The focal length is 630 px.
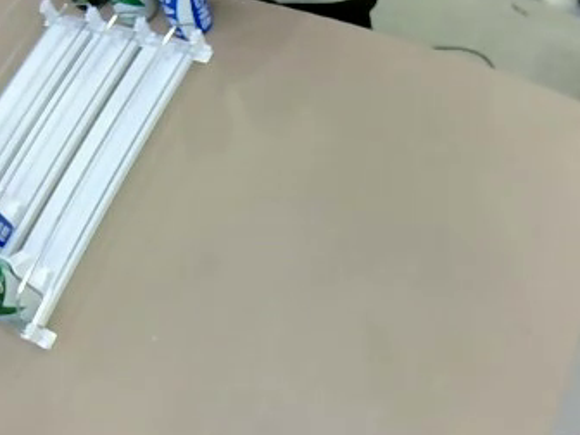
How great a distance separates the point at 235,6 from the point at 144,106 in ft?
0.57

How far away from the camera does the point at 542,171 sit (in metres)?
0.61

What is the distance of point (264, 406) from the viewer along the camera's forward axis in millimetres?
543

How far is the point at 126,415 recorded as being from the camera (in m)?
0.55

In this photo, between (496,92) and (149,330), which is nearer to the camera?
(149,330)

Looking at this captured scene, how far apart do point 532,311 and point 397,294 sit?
130mm

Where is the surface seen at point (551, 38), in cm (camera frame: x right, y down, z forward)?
(80.4, -55.7, 177.1)

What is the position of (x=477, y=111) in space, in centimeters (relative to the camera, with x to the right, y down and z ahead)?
(20.0, -11.5, 64.5)

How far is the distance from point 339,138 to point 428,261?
159 mm

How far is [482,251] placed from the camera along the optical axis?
1.913 ft

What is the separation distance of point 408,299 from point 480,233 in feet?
0.32

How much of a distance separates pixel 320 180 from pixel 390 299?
14.0 cm

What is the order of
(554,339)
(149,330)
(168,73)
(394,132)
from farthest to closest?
(168,73) > (394,132) > (149,330) > (554,339)

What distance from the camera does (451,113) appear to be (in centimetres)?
64.7

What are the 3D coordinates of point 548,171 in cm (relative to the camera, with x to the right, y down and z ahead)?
(26.6, -5.0, 61.0)

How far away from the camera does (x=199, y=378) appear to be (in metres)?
0.56

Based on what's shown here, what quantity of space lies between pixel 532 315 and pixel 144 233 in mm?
388

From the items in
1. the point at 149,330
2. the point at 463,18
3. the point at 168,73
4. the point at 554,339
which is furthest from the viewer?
the point at 463,18

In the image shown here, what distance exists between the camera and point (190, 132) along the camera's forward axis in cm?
66.7

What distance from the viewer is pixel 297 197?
62.4 centimetres

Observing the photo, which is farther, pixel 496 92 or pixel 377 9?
pixel 377 9

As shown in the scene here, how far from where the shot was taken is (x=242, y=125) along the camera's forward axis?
0.66 meters
